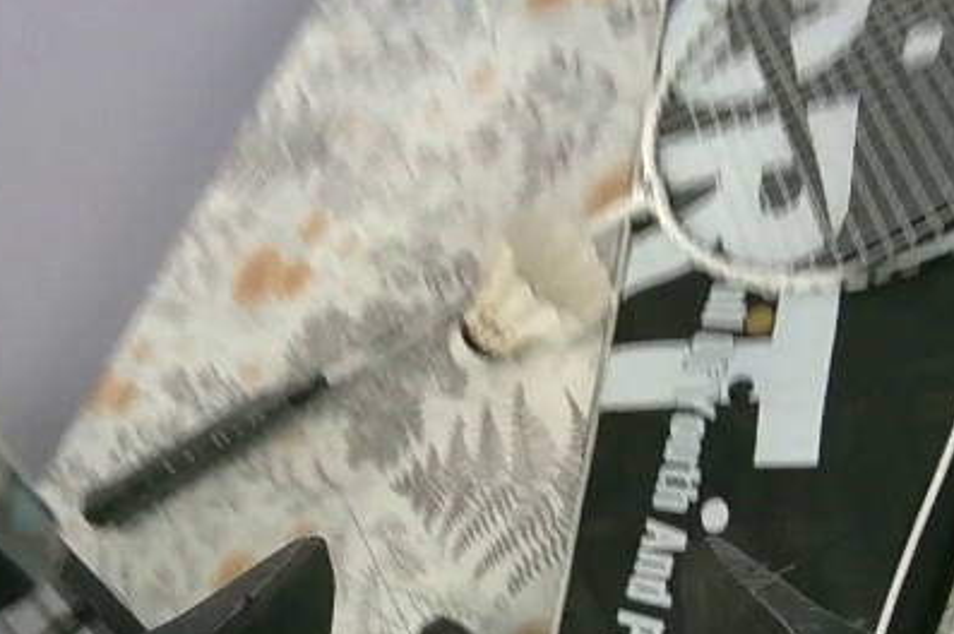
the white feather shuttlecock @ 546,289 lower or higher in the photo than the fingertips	Higher
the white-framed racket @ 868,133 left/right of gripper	Right
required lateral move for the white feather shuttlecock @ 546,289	Right
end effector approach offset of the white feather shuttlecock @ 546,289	27 centimetres
